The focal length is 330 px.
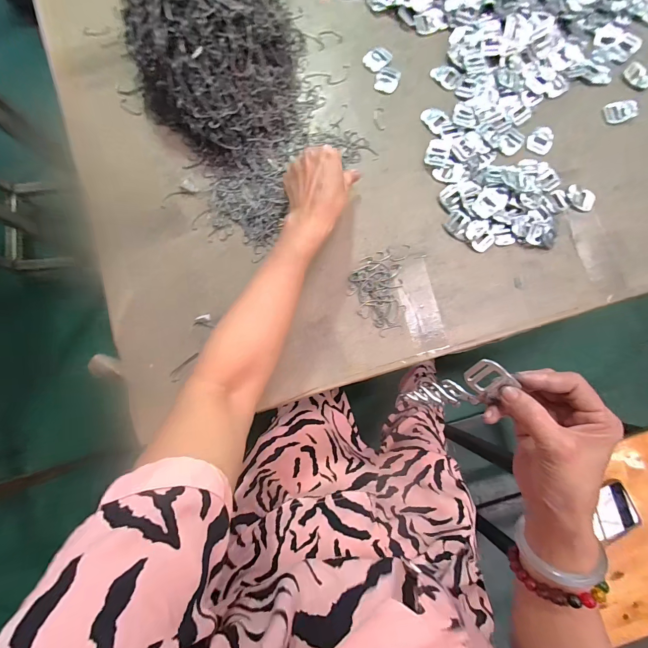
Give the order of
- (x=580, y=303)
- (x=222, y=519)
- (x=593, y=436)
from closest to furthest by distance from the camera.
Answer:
(x=222, y=519)
(x=593, y=436)
(x=580, y=303)

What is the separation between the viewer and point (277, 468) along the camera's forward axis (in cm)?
48.3

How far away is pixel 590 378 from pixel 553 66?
1.540 metres

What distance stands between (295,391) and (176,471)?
0.762 ft

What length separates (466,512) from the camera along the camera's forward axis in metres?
0.475

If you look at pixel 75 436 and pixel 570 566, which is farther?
pixel 75 436

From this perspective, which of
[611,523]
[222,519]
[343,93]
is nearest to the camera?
[222,519]

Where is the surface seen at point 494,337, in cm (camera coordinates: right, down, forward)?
(22.4, 1.9, 42.5)

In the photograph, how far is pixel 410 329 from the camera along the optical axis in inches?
16.89

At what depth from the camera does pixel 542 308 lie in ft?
1.398

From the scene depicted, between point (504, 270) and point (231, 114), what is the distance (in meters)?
0.411

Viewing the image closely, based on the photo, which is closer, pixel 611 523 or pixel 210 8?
pixel 210 8

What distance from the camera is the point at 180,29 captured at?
0.406m

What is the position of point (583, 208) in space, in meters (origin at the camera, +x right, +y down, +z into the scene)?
(0.354, -0.156, 0.446)

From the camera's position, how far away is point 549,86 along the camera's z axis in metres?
0.469

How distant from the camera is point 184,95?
0.430 meters

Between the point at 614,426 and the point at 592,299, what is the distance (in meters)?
0.262

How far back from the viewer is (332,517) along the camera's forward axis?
373mm

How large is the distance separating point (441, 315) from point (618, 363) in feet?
4.704

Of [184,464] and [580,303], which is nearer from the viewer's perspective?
[184,464]

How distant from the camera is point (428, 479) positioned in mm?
534

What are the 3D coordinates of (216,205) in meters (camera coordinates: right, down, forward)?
(-0.146, -0.159, 0.465)

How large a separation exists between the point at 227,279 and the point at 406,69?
39.1 centimetres
